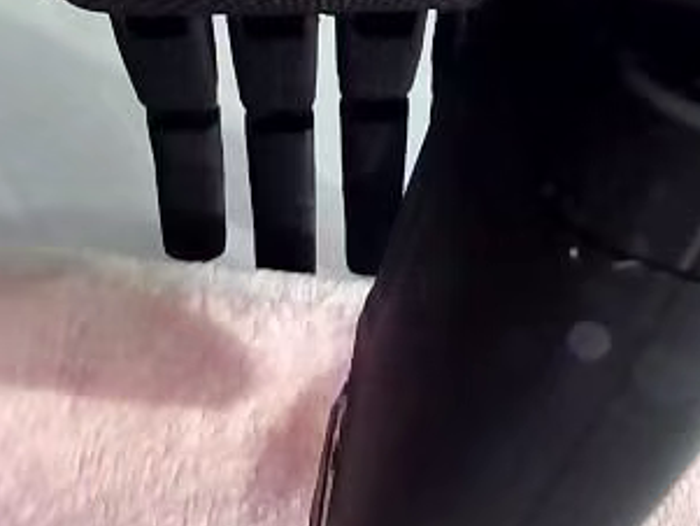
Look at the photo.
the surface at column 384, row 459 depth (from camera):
7.1 centimetres
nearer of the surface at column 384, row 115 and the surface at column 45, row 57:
the surface at column 384, row 115
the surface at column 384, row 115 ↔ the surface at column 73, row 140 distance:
12.1 centimetres
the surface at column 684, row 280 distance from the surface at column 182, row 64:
10.3 centimetres
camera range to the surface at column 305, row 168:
15.0 centimetres
